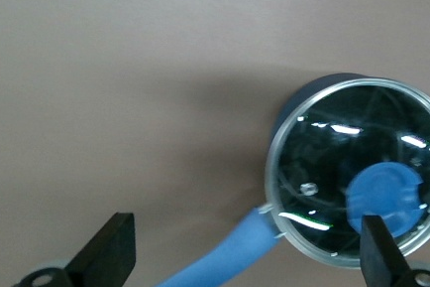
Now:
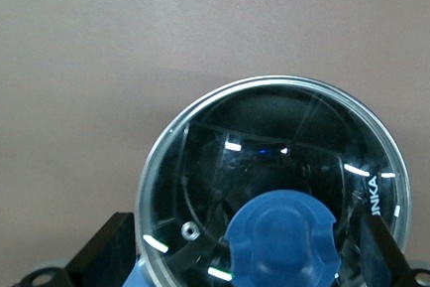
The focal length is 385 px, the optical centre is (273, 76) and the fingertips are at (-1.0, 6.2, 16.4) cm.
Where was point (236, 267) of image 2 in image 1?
[354, 212]
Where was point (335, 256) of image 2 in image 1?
[418, 205]
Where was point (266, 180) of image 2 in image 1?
[361, 152]
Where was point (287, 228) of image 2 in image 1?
[386, 186]
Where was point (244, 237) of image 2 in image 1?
[359, 193]
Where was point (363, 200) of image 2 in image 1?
[424, 167]
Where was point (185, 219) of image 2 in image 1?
[303, 181]
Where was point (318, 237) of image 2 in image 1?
[407, 193]
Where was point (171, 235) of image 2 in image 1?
[292, 192]
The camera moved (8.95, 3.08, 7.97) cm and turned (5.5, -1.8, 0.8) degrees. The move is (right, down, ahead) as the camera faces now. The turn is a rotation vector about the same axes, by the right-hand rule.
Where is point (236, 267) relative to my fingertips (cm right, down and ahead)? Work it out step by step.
Same point in image 1: (354, 212)
Lens distortion: small
Corrected for the turn = (354, 212) rotated by (-5.5, 1.8, -0.8) degrees = (373, 255)
Disparity in x = 373 - 236 = 137 px
Pixels from centre = 373 - 273 = 100 px
Depth = (focal length * move right - pixels from centre * move ahead) / disparity = (385 * 8.95 - 100 * 7.97) / 137 = (3445.75 - 797) / 137 = 2648.75 / 137 = 19.3 cm
Right of the camera = (x - centre x) * depth / focal length = (236 - 273) * 19.3 / 385 = -1.9 cm
Down from the camera = (y - centre y) * depth / focal length = (267 - 76) * 19.3 / 385 = 9.6 cm
Offset = (right, down, depth) - fingertips = (-1.9, 9.6, 19.3) - (-1.0, 6.2, 16.4) = (-0.9, 3.4, 2.9) cm
Between the fingers? no
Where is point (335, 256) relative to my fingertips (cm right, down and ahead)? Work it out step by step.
Same point in image 1: (418, 205)
Lens distortion: small
Corrected for the turn = (418, 205) rotated by (-5.5, 1.8, -0.8) degrees = (440, 247)
Disparity in x = 440 - 335 = 105 px
Pixels from centre = 440 - 273 = 167 px
Depth = (focal length * move right - pixels from centre * move ahead) / disparity = (385 * 8.95 - 167 * 7.97) / 105 = (3445.75 - 1330.99) / 105 = 2114.76 / 105 = 20.1 cm
Right of the camera = (x - centre x) * depth / focal length = (335 - 273) * 20.1 / 385 = 3.2 cm
Down from the camera = (y - centre y) * depth / focal length = (256 - 76) * 20.1 / 385 = 9.4 cm
Offset = (right, down, depth) - fingertips = (3.2, 9.4, 20.1) - (-1.0, 6.2, 16.4) = (4.2, 3.2, 3.7) cm
Between the fingers? no
